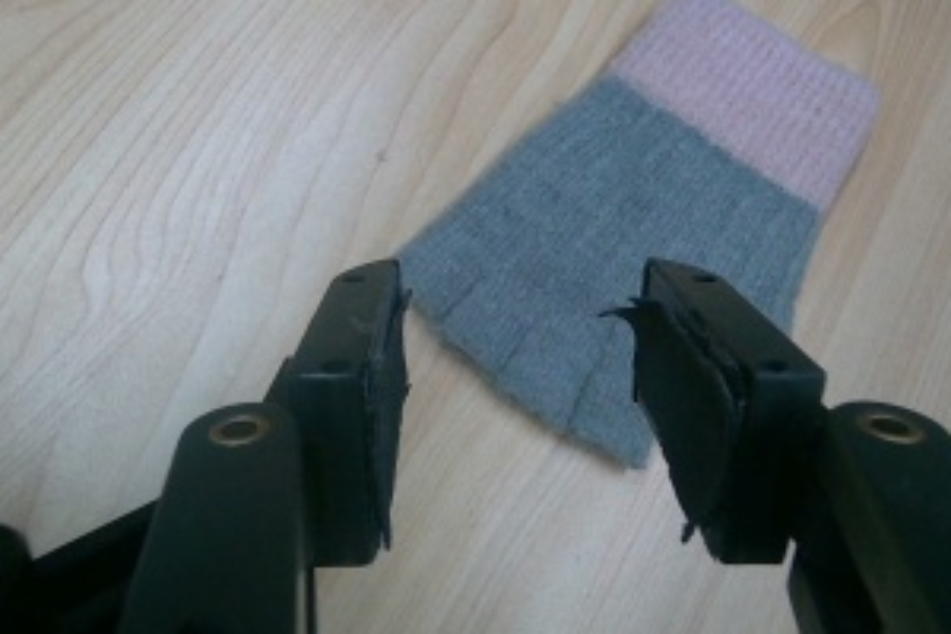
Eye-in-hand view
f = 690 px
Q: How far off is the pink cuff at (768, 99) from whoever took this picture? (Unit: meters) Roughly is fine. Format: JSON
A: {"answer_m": 0.23}
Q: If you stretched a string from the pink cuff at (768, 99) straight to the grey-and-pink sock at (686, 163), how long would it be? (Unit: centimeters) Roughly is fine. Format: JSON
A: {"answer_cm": 4}
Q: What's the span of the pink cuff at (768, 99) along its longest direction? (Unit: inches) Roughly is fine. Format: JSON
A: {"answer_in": 3}
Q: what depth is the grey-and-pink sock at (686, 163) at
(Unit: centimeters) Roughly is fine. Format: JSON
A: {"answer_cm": 23}
